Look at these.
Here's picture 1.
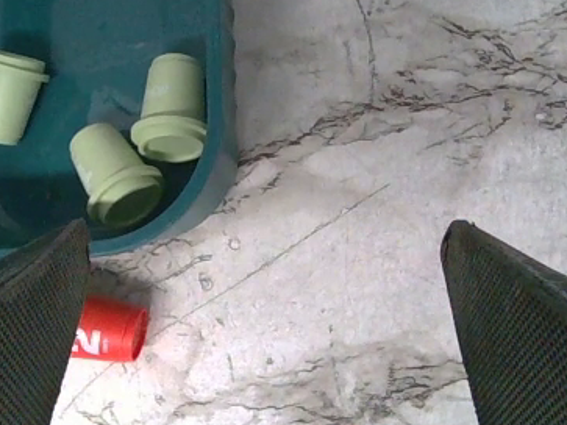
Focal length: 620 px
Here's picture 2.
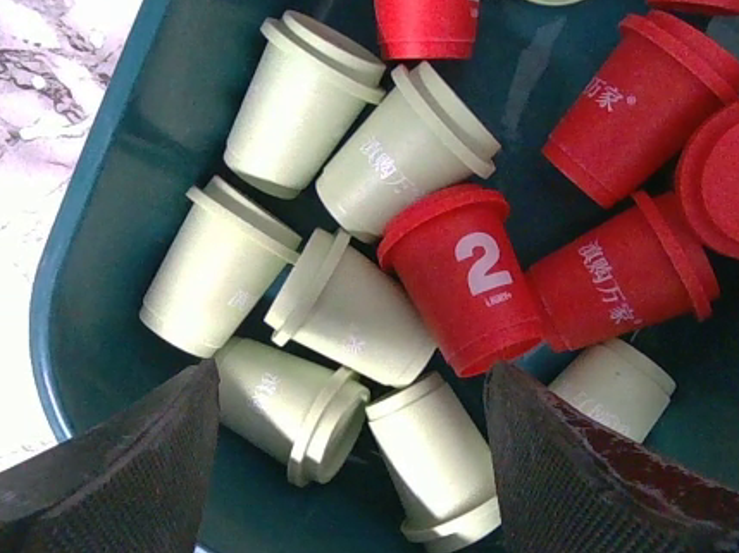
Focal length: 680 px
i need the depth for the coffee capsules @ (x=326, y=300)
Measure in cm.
17.6 cm
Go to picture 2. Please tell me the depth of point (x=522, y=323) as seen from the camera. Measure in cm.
16.2 cm
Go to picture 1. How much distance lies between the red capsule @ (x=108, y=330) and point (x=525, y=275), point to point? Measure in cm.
20.1 cm
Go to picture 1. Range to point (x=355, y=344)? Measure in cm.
26.9 cm
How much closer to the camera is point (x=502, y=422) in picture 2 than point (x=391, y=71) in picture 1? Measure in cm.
15.0 cm
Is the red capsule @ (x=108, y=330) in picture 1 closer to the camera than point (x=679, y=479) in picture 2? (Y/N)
N
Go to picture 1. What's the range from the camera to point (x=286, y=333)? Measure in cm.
27.6 cm
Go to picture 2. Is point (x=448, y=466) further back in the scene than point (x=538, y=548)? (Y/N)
Y
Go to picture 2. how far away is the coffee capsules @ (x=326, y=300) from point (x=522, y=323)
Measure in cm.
5.0 cm
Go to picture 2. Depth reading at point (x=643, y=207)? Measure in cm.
16.7 cm
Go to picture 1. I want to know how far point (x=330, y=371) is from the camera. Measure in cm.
27.0 cm
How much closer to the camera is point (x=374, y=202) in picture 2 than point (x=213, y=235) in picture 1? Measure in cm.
11.5 cm
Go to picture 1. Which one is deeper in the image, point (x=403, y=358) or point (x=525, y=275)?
Point (x=403, y=358)
